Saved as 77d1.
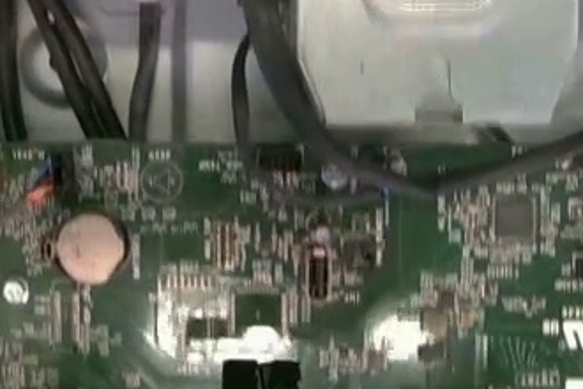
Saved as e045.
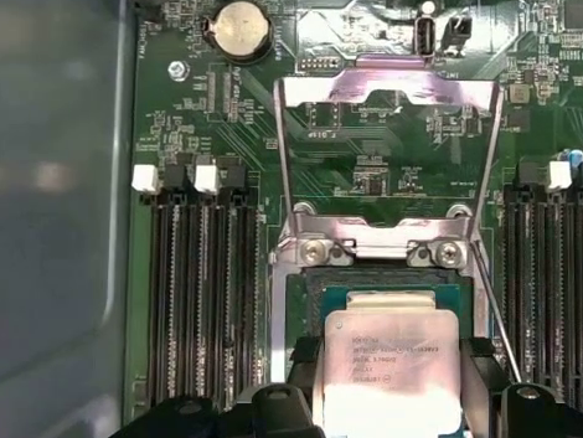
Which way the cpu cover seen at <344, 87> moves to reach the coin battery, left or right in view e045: left.
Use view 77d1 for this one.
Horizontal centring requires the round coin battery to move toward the right.
